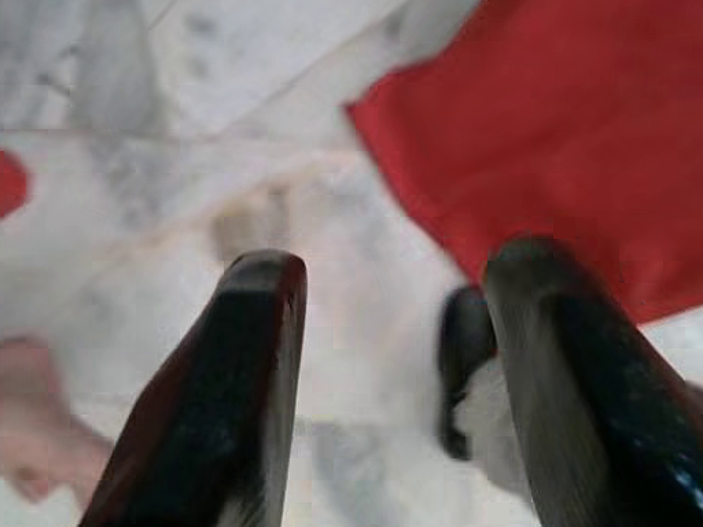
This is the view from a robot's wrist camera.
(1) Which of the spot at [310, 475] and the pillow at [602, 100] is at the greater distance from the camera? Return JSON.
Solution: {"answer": "spot at [310, 475]"}
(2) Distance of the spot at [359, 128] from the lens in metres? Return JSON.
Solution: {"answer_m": 0.604}
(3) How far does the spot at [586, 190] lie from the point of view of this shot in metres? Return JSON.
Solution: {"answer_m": 0.428}
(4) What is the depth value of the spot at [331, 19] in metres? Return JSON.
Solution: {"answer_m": 0.624}
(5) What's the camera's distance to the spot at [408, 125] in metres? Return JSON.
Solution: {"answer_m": 0.554}
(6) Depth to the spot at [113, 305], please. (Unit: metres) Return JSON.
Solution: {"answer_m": 0.654}
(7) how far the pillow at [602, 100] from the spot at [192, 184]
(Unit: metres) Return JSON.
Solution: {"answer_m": 0.443}
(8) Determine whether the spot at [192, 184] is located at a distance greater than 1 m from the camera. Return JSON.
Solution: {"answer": false}
